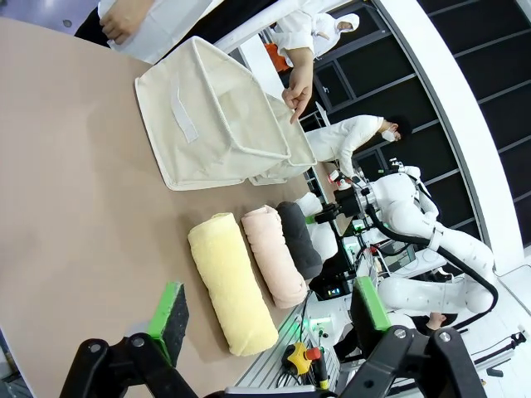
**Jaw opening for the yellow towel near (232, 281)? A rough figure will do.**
Approx. 3 inches

